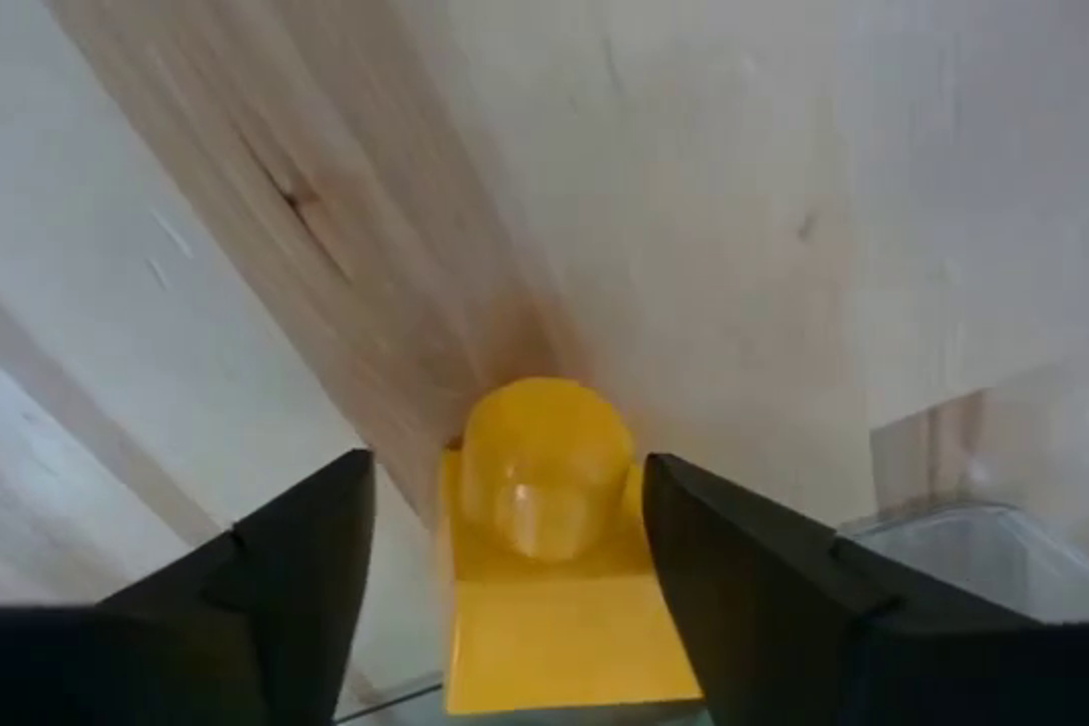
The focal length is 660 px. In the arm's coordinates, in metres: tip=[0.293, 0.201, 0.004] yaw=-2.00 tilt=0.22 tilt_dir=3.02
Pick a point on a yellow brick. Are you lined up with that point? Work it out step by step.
Yellow brick: at (551, 545)
Where the gripper would land: (511, 476)
Offset right in the picture ≈ 0.004 m
Offset up in the picture ≈ -0.004 m
Picture right, in the arm's axes = (cos(yaw), sin(yaw)) = (cos(-2.00), sin(-2.00)) = (-0.416, -0.909)
Picture up, in the arm's axes = (-sin(yaw), cos(yaw)) = (0.909, -0.416)
Move = offset right × picture right + offset up × picture up = 0.004 × (-0.416, -0.909) + (-0.004) × (0.909, -0.416) = (-0.005, -0.002) m
New position = tip + move = (0.293, 0.201) + (-0.005, -0.002) = (0.288, 0.199) m
Distance to move = √((-0.005)² + (-0.002)²) = 0.005 m
Lined up (within 0.02 m)? 0.005 < 0.02, so yes
